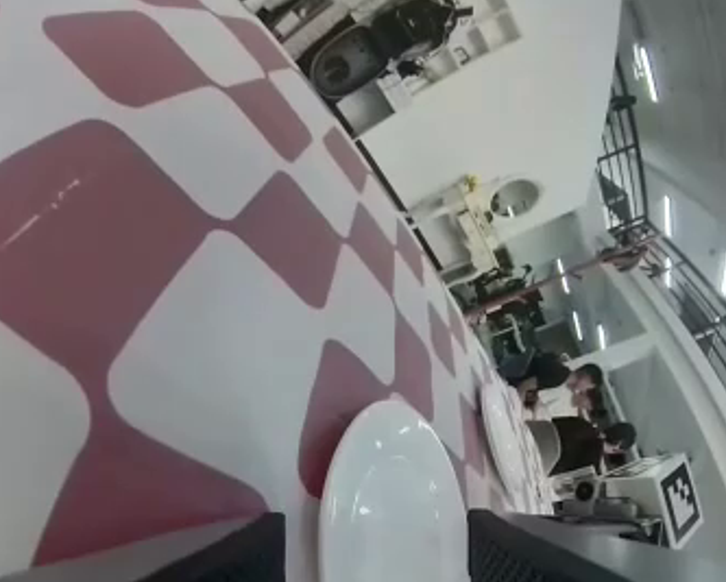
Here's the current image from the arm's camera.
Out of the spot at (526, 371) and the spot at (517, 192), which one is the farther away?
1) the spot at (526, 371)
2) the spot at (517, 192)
2
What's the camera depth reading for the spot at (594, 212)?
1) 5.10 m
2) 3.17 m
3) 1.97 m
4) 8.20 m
1
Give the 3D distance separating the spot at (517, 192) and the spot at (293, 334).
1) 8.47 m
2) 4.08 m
2
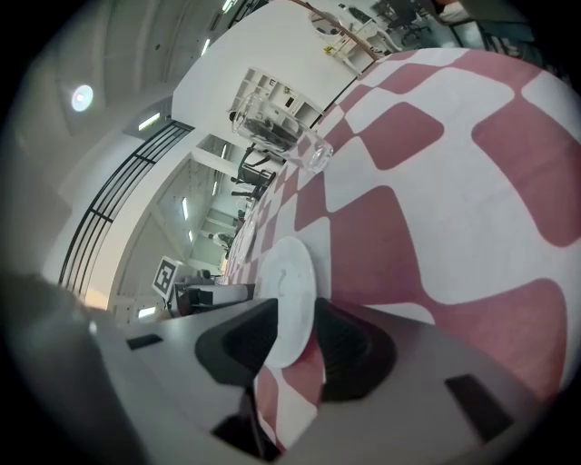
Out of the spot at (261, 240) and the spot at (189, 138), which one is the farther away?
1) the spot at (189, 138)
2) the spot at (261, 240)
1
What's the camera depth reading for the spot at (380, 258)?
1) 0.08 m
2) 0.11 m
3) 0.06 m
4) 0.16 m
1
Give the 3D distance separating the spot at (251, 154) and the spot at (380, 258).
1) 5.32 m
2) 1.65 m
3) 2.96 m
3
